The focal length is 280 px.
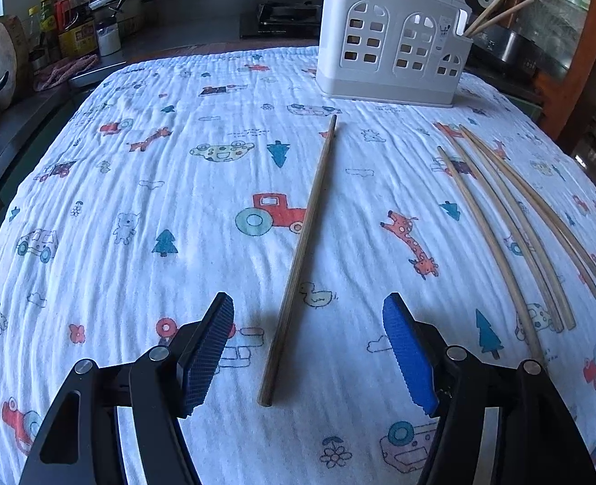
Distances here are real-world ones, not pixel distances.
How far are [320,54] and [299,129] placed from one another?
0.128 m

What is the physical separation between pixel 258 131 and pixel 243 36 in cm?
48.1

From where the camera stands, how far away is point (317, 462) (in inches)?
3.63

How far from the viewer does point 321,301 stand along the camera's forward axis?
14.0 cm

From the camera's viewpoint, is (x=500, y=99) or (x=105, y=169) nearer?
(x=105, y=169)

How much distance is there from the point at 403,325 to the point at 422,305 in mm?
59

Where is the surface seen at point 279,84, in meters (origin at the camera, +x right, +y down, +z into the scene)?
(-0.024, -0.190, 0.300)

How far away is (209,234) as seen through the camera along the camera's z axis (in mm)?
160

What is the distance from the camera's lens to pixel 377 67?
0.842 feet

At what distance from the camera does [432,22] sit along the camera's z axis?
207 millimetres

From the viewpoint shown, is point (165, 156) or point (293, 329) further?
point (165, 156)

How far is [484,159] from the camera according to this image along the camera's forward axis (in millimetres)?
227

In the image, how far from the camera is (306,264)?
0.153m

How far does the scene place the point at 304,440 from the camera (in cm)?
9.9

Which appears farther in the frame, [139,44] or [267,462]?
[139,44]

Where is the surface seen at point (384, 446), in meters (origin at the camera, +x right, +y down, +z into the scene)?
(0.037, 0.093, 0.097)

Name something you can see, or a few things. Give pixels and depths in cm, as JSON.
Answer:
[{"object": "single dark wooden chopstick", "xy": [298, 257], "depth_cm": 15.3}, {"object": "printed white cloth", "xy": [198, 187], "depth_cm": 18.3}]

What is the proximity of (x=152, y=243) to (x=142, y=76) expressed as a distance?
0.342 m
